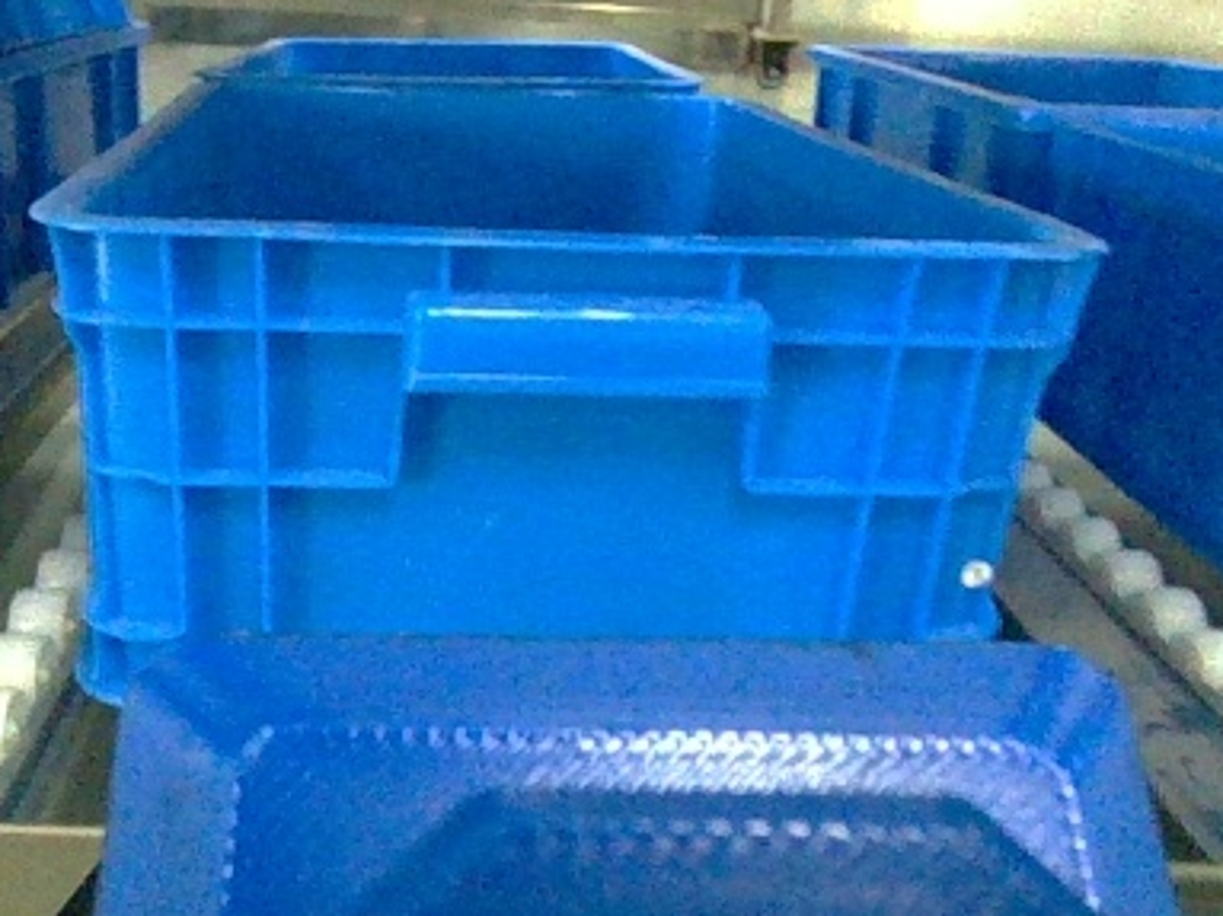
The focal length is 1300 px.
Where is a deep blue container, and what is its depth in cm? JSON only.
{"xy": [659, 365], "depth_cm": 35.9}
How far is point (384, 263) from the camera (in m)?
0.356
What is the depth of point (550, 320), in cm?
35.3
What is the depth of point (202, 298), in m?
0.359
